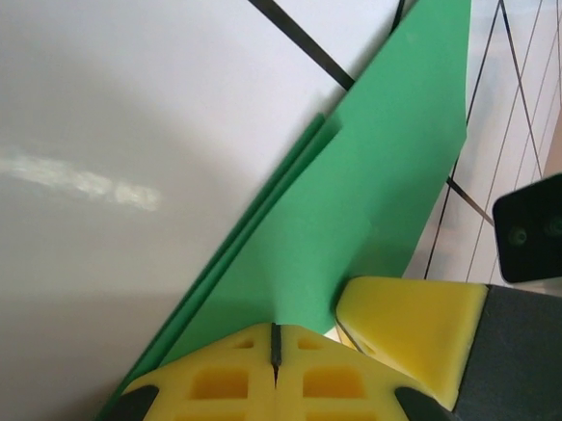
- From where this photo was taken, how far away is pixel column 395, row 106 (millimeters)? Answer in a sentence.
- It's 124 millimeters away.
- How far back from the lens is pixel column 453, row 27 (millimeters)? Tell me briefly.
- Looks like 146 millimeters.
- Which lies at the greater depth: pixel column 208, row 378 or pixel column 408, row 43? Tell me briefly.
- Probably pixel column 408, row 43.
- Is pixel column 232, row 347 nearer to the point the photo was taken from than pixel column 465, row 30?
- Yes
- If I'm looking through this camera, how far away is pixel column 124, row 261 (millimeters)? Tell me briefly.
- 63 millimeters or so.
